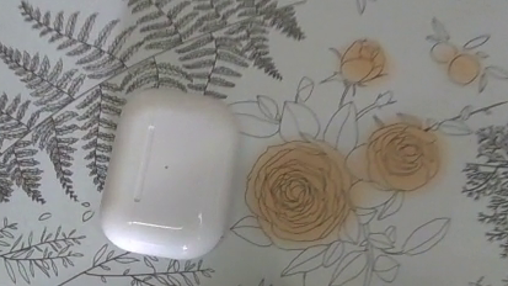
Would a 1 inch slot accommodate the white rounded-square charging case at (170, 179) widthwise?
No.
